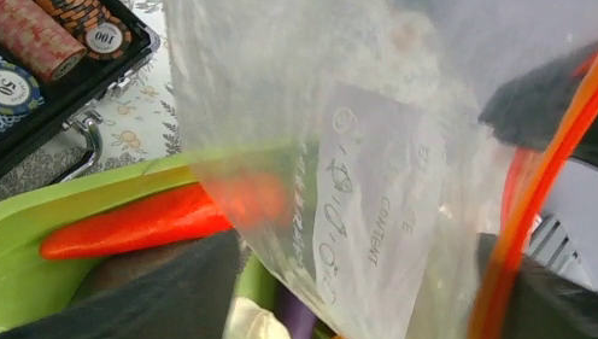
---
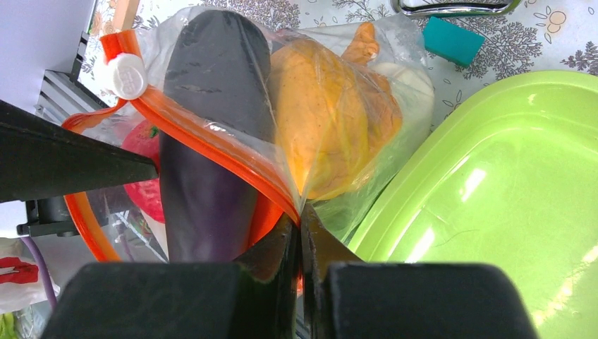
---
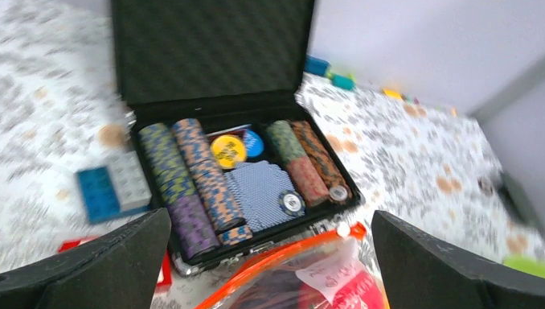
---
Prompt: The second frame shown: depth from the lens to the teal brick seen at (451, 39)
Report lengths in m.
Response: Estimated at 0.265 metres.

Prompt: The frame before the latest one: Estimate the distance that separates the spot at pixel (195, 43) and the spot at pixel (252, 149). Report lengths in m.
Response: Close to 0.052 metres.

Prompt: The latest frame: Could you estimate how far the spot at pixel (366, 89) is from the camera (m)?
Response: Estimated at 0.784 metres.

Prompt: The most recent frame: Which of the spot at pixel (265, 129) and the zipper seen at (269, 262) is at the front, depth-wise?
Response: That's the zipper seen at (269, 262).

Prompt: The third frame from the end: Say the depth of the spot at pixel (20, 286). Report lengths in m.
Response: 0.345 metres or so.

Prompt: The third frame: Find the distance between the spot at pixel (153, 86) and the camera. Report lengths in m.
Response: It's roughly 0.454 metres from the lens.

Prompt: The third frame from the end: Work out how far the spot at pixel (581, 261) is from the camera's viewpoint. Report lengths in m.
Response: 0.807 metres from the camera.

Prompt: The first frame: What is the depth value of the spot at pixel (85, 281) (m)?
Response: It's roughly 0.349 metres from the lens.

